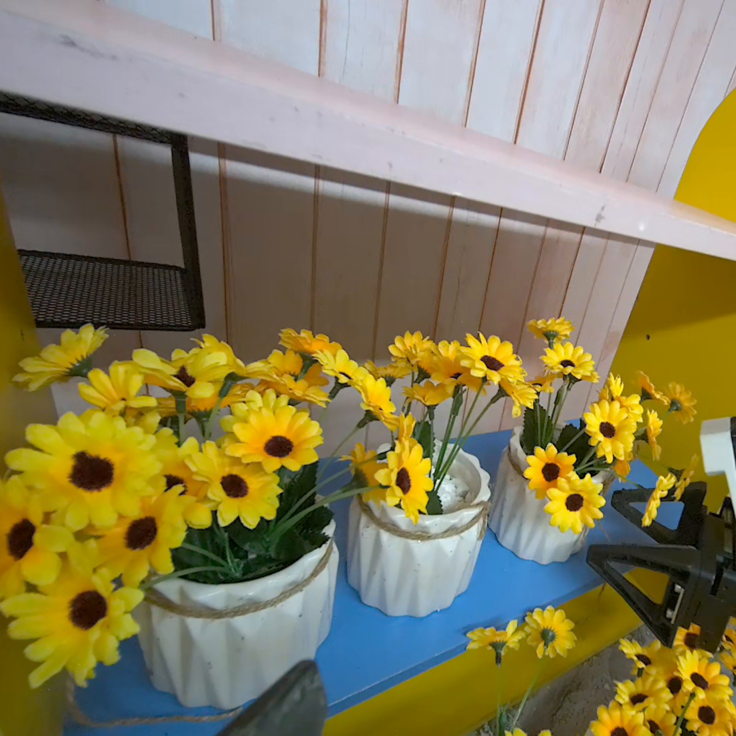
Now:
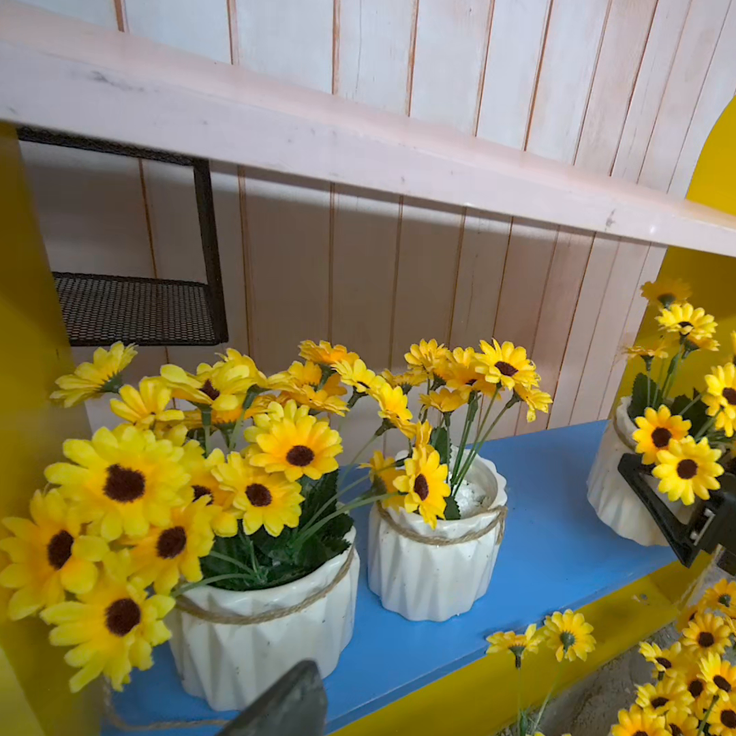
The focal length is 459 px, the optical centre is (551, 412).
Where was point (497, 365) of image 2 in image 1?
[483, 359]
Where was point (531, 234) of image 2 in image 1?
[519, 228]
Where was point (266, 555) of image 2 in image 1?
[242, 548]
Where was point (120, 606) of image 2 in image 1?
[86, 599]
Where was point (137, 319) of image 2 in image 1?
[109, 301]
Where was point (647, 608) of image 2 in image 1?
[628, 605]
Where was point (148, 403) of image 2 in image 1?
[119, 388]
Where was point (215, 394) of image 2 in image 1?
[190, 381]
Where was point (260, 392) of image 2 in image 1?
[238, 381]
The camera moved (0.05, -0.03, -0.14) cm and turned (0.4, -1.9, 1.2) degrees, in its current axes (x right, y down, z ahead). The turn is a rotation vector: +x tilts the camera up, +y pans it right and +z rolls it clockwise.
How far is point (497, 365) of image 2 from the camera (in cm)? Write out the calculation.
Same point in image 1: (483, 359)
Lens distortion: small
Corrected for the turn = (483, 359) rotated by (-0.4, 1.9, -1.2) degrees = (497, 364)
Shift in y = 364 - 365 = -1 px, too small to triangulate
Depth by eye ≈ 25.1 cm
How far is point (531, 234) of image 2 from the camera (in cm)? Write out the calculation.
Same point in image 1: (519, 228)
Lens distortion: small, but non-square pixels can throw off triangulation
Depth by eye ≈ 58.8 cm
